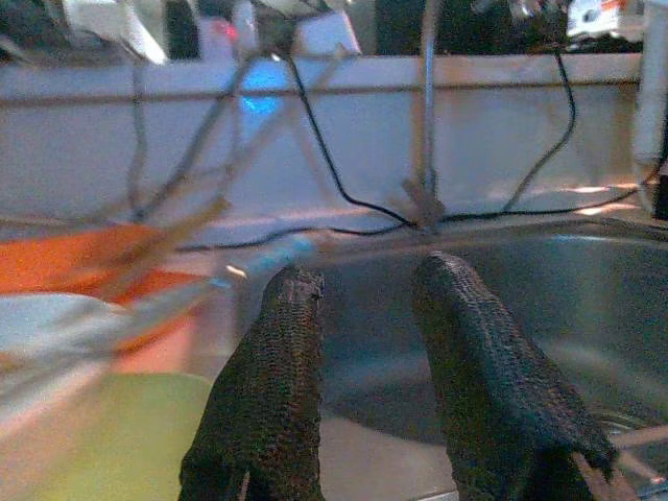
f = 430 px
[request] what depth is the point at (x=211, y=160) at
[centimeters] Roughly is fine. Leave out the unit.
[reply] 52
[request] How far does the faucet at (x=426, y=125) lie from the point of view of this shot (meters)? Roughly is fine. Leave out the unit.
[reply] 0.54
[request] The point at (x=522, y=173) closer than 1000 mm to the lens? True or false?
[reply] true
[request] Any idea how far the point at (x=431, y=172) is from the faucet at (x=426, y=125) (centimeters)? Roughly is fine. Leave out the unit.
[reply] 6
